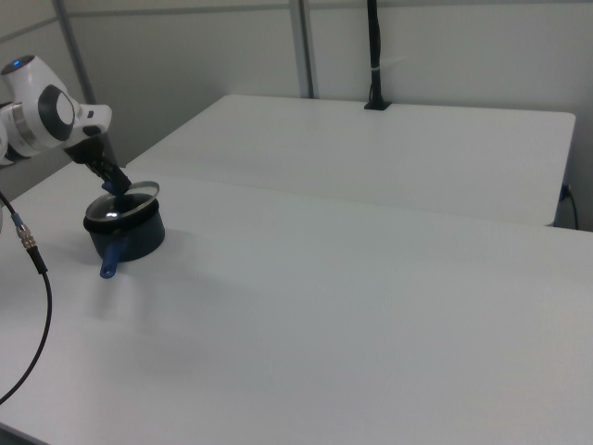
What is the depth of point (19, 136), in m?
0.978
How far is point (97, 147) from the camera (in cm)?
116.3
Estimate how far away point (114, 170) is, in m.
1.176
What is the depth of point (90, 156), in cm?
115.8
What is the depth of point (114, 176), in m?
1.184
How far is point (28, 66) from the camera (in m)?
1.001
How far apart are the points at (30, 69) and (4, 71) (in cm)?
5.1
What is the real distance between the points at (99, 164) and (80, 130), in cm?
9.7
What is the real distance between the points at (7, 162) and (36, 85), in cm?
14.8
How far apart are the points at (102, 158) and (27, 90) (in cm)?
22.5
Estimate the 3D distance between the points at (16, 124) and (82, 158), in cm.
19.4
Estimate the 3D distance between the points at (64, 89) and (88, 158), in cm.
15.2
